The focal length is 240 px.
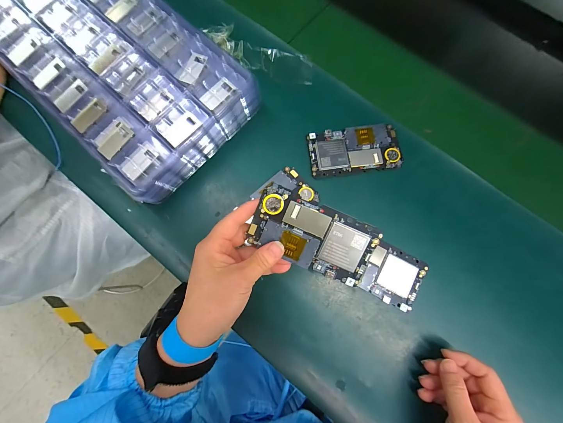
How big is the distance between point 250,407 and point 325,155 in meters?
0.378

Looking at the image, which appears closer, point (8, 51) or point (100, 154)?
point (100, 154)

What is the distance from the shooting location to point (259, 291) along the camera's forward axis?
11.82 inches

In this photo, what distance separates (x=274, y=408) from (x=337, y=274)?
25.3 cm

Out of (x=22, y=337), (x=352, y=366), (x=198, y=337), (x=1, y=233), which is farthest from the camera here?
(x=22, y=337)

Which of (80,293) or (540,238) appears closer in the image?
(540,238)

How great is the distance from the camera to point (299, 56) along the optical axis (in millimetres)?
365

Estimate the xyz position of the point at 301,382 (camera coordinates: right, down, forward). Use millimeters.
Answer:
(24, 198, 281)

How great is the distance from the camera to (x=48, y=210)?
41.9 centimetres

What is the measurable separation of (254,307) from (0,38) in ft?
1.638

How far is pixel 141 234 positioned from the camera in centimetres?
30.8

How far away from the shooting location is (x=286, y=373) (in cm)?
28.3

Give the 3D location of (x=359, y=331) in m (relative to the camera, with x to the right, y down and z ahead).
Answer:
(0.096, 0.148, 0.298)

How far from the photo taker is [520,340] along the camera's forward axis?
0.339 meters

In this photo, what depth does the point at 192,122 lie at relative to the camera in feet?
0.977

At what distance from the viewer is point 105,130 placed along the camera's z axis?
300mm

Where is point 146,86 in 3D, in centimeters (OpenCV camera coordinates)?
(-17.2, -15.9, 30.7)

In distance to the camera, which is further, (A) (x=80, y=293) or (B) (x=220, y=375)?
(A) (x=80, y=293)

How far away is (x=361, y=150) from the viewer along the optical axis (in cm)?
33.8

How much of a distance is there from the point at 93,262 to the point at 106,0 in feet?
1.429

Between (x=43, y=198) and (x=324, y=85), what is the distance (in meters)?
0.515

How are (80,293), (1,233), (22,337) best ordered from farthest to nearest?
(22,337) → (80,293) → (1,233)
